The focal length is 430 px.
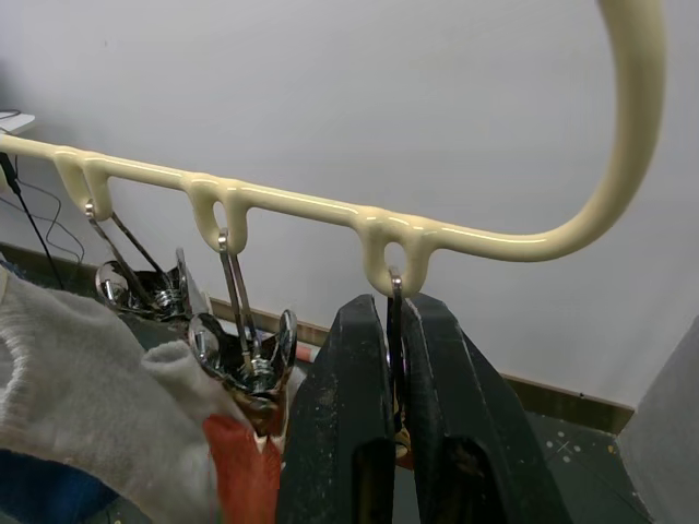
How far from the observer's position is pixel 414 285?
9.5cm

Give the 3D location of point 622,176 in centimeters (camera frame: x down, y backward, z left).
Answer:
(-1.4, -7.3, -4.7)

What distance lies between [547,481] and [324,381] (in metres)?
0.035

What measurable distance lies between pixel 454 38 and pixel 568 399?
2.493 ft

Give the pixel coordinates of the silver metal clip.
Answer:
(394, 328)

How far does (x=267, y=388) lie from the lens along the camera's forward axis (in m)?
0.129

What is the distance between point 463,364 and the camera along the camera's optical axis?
0.071 meters

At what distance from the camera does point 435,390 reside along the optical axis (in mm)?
66

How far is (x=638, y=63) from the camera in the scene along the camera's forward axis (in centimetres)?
7.1

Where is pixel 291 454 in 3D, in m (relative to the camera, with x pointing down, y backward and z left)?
(0.028, -0.061, 0.009)

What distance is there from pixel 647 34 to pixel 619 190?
0.084 feet

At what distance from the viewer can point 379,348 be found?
0.244 feet

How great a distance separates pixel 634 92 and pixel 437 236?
43mm

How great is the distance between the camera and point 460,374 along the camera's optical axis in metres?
0.069

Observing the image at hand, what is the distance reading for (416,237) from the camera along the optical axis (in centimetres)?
9.1
